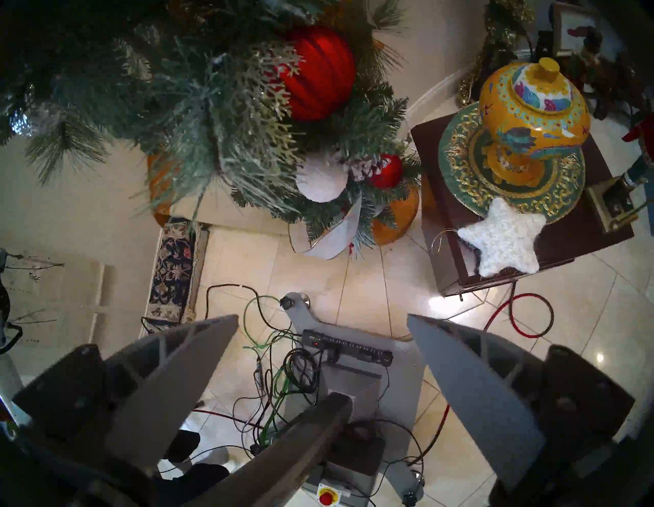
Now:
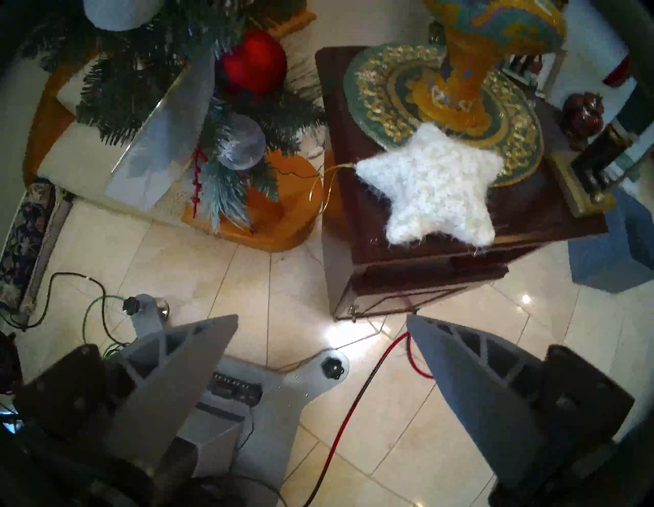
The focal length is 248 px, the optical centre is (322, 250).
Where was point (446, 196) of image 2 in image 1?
[509, 253]
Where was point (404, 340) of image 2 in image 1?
[506, 307]
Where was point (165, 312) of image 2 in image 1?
[307, 302]
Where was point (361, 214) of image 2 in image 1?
[463, 258]
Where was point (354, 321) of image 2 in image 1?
[460, 296]
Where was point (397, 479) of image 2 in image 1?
hidden
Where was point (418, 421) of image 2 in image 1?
hidden
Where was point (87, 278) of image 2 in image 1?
[240, 286]
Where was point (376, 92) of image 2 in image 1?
[462, 166]
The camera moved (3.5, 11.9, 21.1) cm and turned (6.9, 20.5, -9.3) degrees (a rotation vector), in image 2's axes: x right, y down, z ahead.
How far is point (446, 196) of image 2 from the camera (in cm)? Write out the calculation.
Match in image 1: (509, 253)
Lens distortion: too large to triangulate
Depth ≈ 17.8 cm
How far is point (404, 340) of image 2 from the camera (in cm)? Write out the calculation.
Match in image 1: (506, 307)
Lens distortion: too large to triangulate
Depth ≈ 83.2 cm
